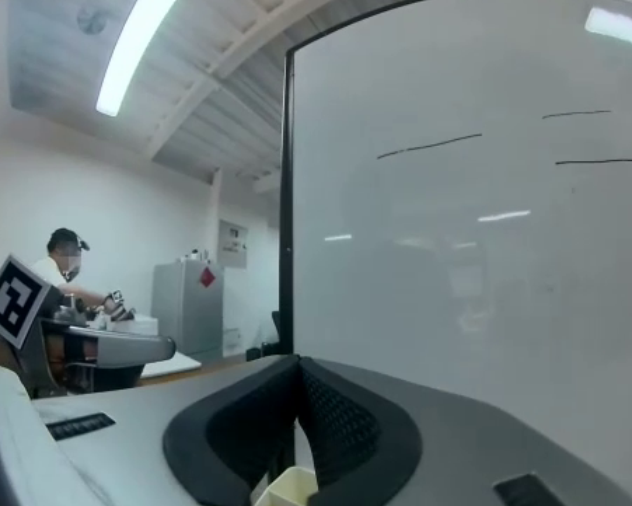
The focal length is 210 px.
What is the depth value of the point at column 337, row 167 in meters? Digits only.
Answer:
0.3
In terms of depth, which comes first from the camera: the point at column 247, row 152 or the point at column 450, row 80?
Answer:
point at column 450, row 80
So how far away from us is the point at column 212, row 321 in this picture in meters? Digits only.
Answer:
2.1
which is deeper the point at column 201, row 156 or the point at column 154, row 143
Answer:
point at column 201, row 156
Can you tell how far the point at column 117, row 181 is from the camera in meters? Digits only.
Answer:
1.9
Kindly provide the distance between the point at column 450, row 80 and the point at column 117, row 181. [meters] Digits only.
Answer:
3.1
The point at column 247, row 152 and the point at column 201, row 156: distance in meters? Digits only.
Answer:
0.7
